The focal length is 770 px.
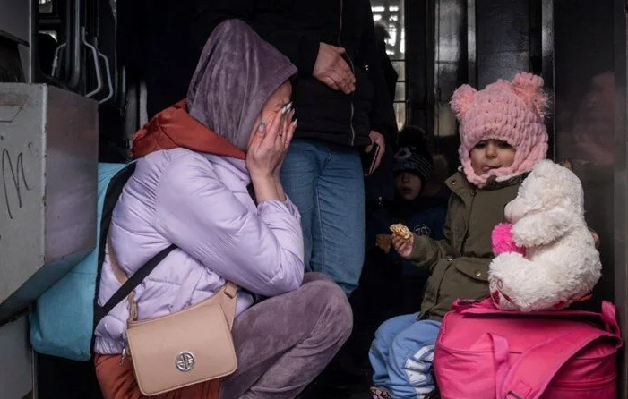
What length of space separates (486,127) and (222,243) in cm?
100

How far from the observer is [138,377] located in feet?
6.78

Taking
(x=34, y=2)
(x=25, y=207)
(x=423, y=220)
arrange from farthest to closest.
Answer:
(x=423, y=220) → (x=34, y=2) → (x=25, y=207)

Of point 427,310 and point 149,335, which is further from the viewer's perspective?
point 427,310

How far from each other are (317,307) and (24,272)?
0.89m

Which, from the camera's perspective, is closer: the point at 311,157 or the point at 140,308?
the point at 140,308

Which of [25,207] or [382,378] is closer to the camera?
[25,207]

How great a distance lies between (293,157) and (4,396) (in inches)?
48.1

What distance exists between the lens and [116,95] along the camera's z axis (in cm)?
367

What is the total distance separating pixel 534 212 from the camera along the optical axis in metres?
2.08

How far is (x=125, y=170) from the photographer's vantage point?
2.41m

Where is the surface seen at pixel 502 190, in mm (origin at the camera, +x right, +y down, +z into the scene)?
(642, -32, 2641)

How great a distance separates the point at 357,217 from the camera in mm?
2942

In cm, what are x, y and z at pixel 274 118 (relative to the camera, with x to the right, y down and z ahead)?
(-13, -26, 246)

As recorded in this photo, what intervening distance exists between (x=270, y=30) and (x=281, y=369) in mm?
1215

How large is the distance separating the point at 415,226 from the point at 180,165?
2.03 metres

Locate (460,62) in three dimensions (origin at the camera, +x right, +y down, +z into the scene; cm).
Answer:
(89, -83, 472)

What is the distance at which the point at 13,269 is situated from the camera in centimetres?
196

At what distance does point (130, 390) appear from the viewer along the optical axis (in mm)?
2299

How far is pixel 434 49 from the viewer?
4776 millimetres

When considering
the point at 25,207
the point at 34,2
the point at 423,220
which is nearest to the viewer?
the point at 25,207

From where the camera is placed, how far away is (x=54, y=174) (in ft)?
6.58

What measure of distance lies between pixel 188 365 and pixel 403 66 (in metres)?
3.18
